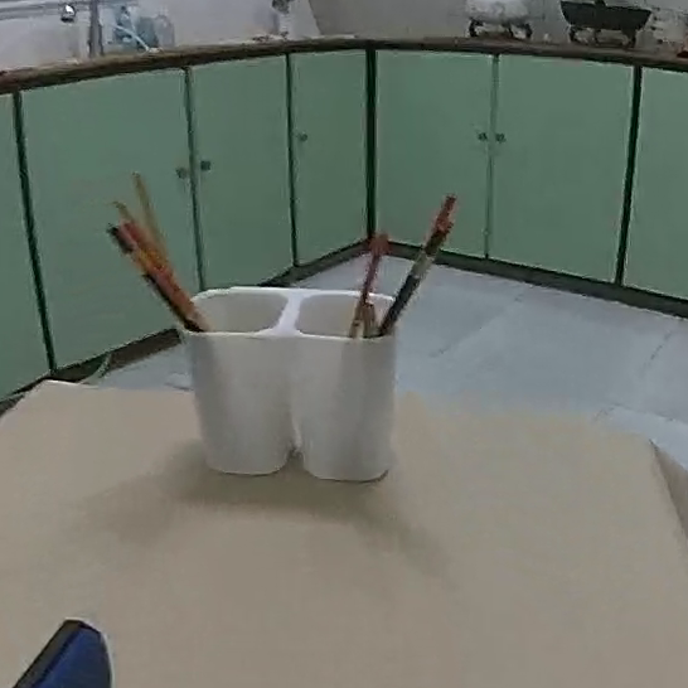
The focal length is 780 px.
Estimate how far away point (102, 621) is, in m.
0.426
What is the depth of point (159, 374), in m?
1.882
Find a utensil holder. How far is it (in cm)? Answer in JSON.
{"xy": [242, 358], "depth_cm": 51.2}
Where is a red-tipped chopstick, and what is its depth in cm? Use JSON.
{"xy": [361, 319], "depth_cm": 49.9}
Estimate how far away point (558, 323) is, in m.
2.223
